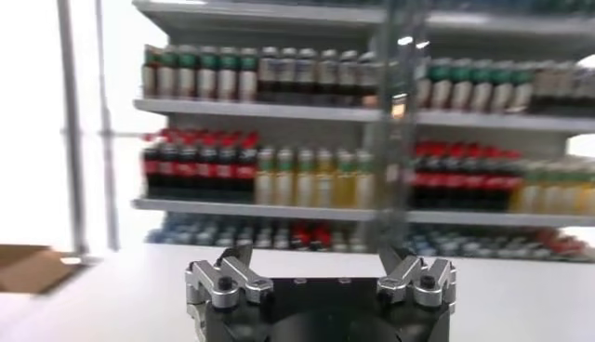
Please report the distance between the lens and the spot at pixel column 19, row 62. (Unit: feet) Looks like 5.6 ft.
distance from camera to the spot at pixel column 563, row 113 (feet)? I'd estimate 3.7 ft.
Is the spot at pixel column 1, row 216 or is the spot at pixel column 131, row 254 the farther one from the camera? The spot at pixel column 1, row 216.
Depth reading at the spot at pixel column 450, row 151 (feet)? The depth is 3.8 ft.
How distant is the spot at pixel column 1, row 216 from the spot at pixel column 450, row 151 (feet)? Around 8.3 ft, point to point.
